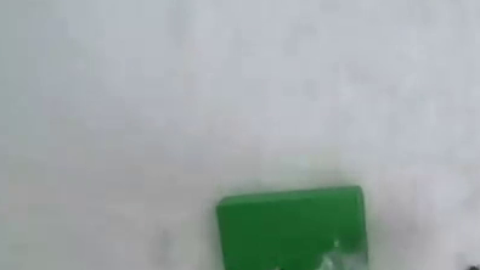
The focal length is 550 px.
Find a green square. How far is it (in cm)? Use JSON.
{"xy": [297, 254], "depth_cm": 13.6}
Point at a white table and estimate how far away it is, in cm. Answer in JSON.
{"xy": [478, 48], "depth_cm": 13.0}
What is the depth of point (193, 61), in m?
0.133
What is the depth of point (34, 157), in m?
0.140
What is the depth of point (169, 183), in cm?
14.0
